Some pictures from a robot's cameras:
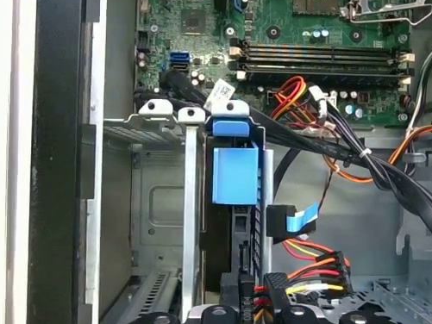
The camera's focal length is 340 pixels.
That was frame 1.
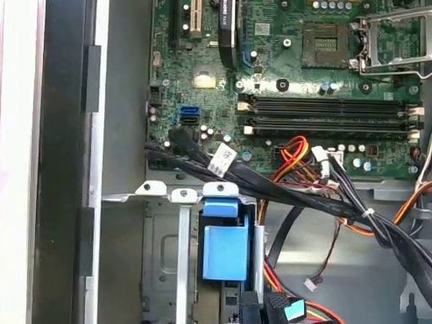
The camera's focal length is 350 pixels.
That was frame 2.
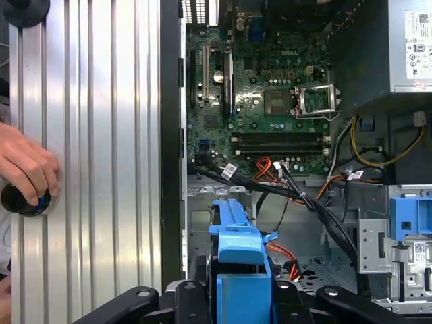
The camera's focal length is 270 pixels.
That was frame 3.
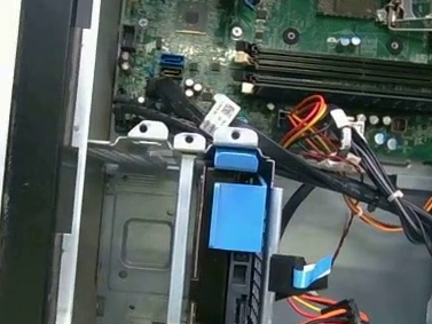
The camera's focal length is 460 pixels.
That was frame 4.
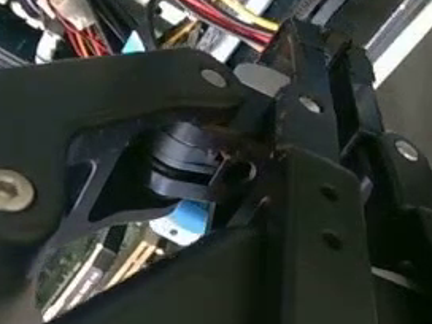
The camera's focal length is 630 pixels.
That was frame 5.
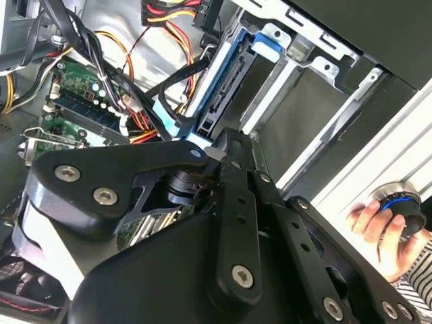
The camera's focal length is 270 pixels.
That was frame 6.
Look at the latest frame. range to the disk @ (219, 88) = 18 cm
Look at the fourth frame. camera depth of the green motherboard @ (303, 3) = 33 cm
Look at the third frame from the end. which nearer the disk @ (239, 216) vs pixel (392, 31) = the disk @ (239, 216)
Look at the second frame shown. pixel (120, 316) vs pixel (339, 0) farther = pixel (339, 0)
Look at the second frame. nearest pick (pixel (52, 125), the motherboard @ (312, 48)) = pixel (52, 125)
